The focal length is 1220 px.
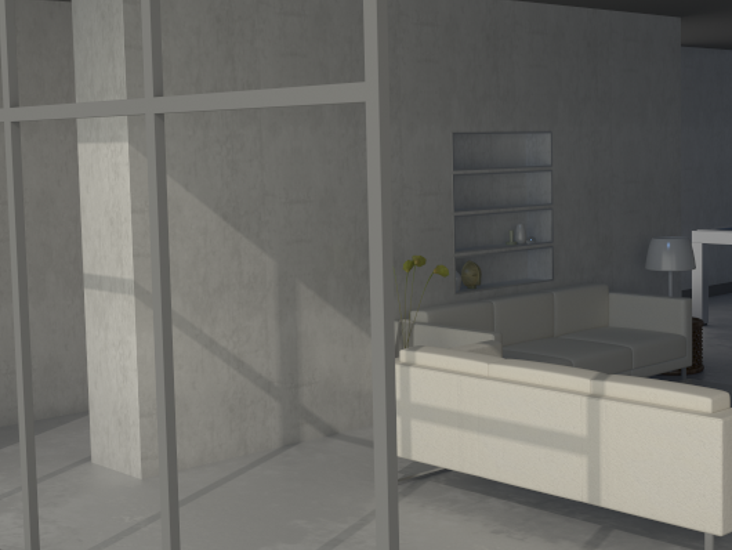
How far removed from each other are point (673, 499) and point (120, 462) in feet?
9.50

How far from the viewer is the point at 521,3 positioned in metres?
7.71

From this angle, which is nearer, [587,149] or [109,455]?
[109,455]

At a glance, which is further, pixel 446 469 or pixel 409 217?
pixel 409 217

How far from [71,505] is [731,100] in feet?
28.9

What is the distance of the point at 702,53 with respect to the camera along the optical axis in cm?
1193

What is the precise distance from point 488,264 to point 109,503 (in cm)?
320

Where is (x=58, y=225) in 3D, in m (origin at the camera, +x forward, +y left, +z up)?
(7.51, 1.85, 0.30)

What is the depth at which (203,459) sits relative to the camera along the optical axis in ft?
20.8

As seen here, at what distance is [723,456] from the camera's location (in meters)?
4.42

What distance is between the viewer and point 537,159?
8078 millimetres

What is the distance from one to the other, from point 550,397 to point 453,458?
67 centimetres

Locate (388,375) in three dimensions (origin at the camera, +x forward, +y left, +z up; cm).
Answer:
(309, -6, -25)

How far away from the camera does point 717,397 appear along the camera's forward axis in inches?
179

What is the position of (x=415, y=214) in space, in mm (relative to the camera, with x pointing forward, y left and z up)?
(7212, -291, 355)

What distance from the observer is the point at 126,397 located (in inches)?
242

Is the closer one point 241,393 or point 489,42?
point 241,393

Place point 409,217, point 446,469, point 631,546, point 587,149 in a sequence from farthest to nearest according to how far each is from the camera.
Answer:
point 587,149 > point 409,217 > point 446,469 > point 631,546

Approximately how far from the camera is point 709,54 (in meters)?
12.0

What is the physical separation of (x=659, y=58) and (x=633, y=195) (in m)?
1.03

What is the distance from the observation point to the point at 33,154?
24.2 feet

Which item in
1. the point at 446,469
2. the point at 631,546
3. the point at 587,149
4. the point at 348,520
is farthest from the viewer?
the point at 587,149

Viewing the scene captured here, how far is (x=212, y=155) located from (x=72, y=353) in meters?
2.03
